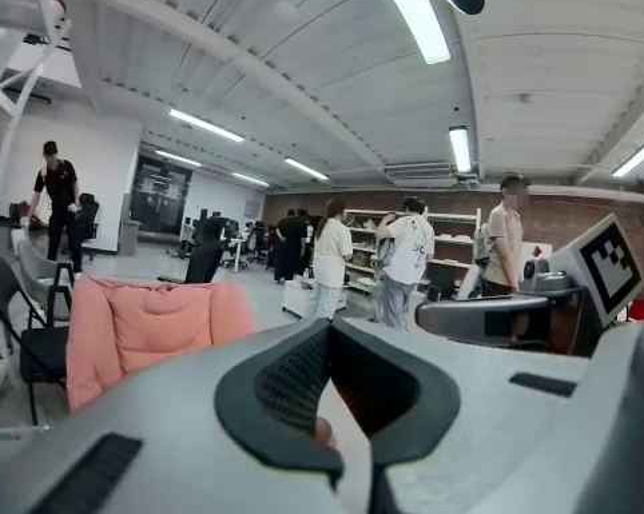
Between the spot at pixel (x=205, y=269) and the pink chair seen at (x=159, y=333), what's the distance? Use meters. Round it. Format: JSON
Answer: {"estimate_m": 0.5}
So how far away from us is the spot at pixel (x=336, y=64) in this picture? Use meters. Round it. Format: JSON
Answer: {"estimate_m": 1.5}
